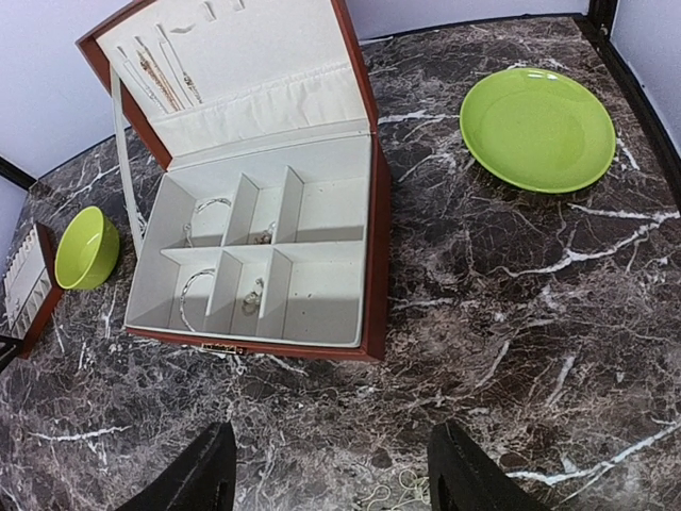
which one is more distant point 394,433 or the bowl near 84,247
=> the bowl near 84,247
Looking at this photo, what's the depth of the tabletop near 511,319?
=> 251 mm
Depth of the box near 374,266 from the viewer?
=> 247 mm
Work out whether point 642,333 or point 526,31 is the more distant one.
=> point 526,31
What distance separates point 397,309 from the camera?
=> 285 mm
From the camera's viewpoint, is the plate near 537,128 closer in than point 47,327? Answer yes or no.
=> yes
